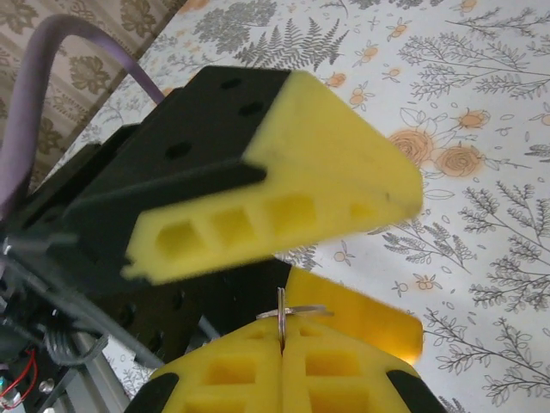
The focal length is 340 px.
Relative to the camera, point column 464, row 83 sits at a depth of 27.9 cm.
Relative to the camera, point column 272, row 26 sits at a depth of 43.8 cm.
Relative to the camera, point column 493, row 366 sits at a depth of 19.2 cm.
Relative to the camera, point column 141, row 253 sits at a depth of 6.5 cm.
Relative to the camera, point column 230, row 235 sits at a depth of 6.6 cm.
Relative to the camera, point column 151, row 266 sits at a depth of 6.8 cm.
